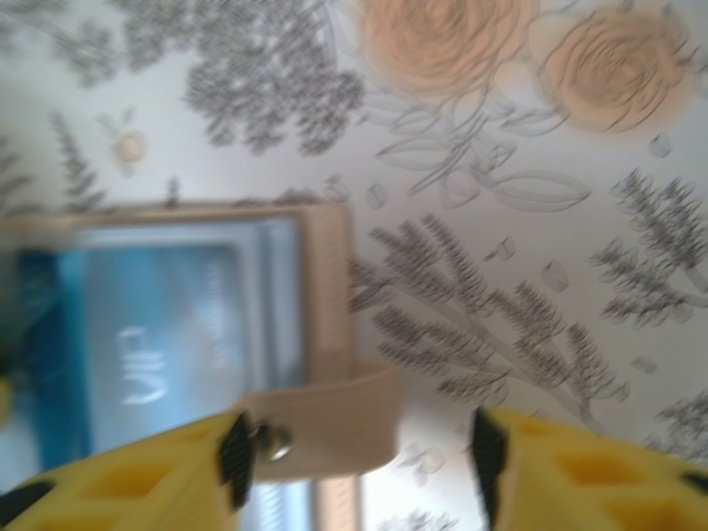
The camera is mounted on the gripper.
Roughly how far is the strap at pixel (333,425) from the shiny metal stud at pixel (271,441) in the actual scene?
Roughly 1.5 cm.

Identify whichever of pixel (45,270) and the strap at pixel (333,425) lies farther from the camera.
Pixel (45,270) is further away.

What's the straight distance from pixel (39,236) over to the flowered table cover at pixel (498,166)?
I'd say 12.8 cm.

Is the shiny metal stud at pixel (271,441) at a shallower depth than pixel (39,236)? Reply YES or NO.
YES

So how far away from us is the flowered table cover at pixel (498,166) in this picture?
Around 10.4 cm.

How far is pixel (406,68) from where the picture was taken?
That's 10.6 cm.

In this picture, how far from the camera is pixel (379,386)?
Maybe 10.3 cm.

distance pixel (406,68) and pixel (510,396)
8.6 cm or so.

